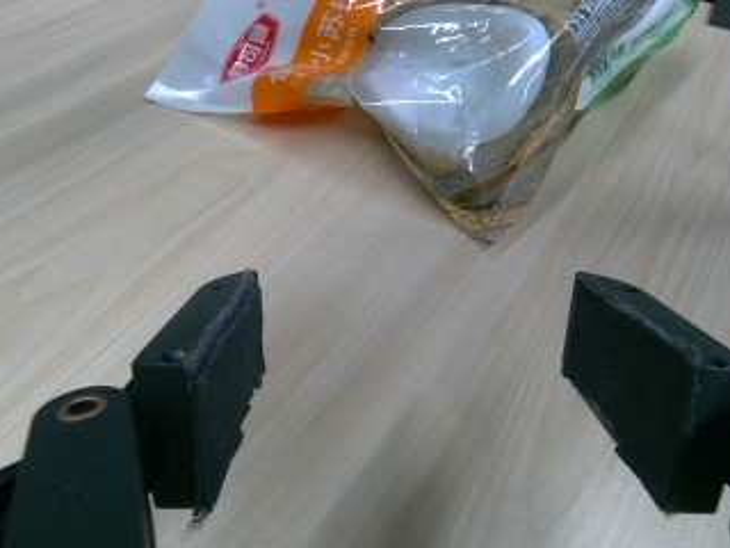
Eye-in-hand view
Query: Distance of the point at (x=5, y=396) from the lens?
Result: 15.7 centimeters.
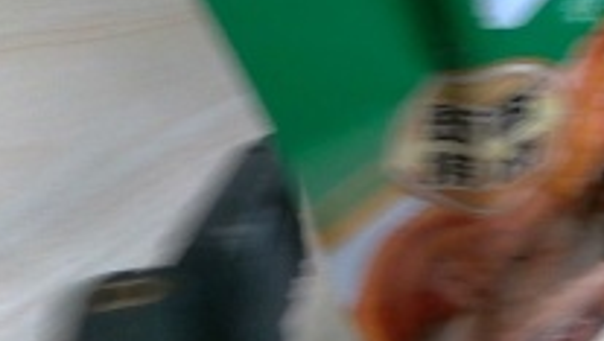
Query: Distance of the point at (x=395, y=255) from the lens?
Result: 8.9 centimeters.
